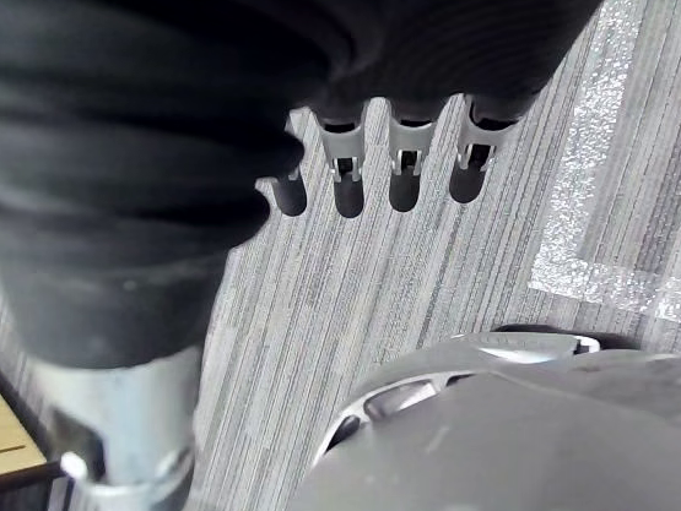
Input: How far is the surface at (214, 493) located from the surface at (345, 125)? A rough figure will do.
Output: Just about 91 centimeters.
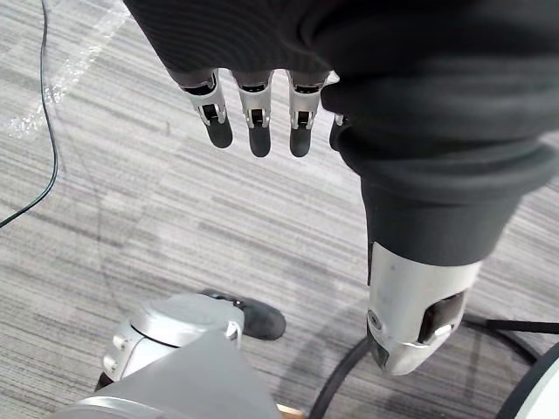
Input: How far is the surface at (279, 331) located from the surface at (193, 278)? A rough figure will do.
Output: Just about 20 centimeters.
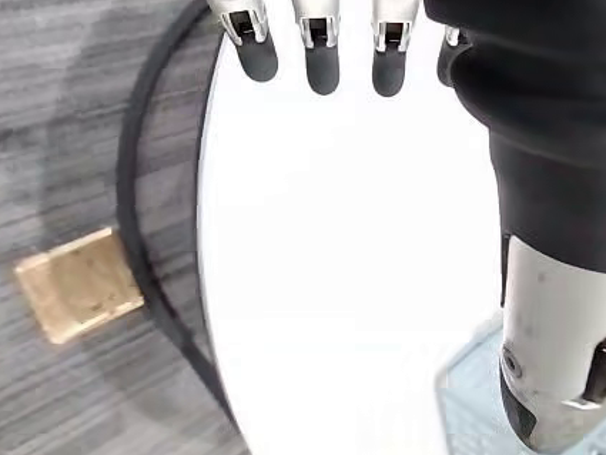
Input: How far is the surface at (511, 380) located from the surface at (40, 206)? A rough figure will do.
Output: Just about 57 centimeters.
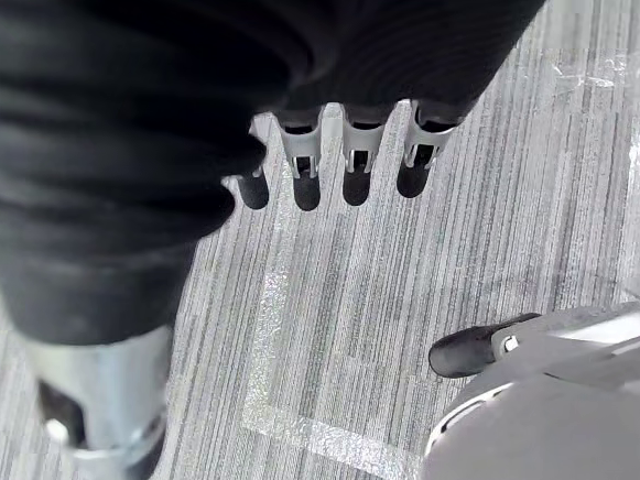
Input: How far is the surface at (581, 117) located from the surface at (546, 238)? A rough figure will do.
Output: Just about 20 centimeters.
